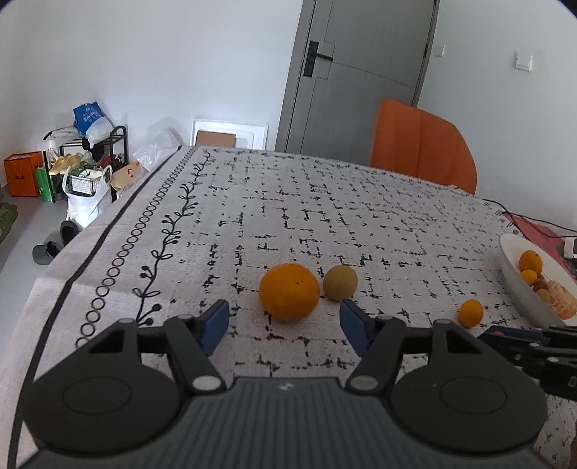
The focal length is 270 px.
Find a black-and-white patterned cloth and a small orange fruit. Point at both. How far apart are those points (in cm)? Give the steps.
Black-and-white patterned cloth: at (195, 236), depth ≈ 22.4 cm
Small orange fruit: at (289, 292), depth ≈ 15.9 cm
Difference in the image plane ≈ 8.8 cm
Depth difference = 22.4 - 15.9 = 6.5 cm
Distance = √(difference in the image plane² + depth difference²) = √(8.8² + 6.5²) = 10.9 cm
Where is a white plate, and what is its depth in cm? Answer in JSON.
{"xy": [507, 261], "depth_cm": 23.0}
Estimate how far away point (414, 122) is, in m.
0.73
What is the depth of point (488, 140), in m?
0.94
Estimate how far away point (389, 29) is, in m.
1.20
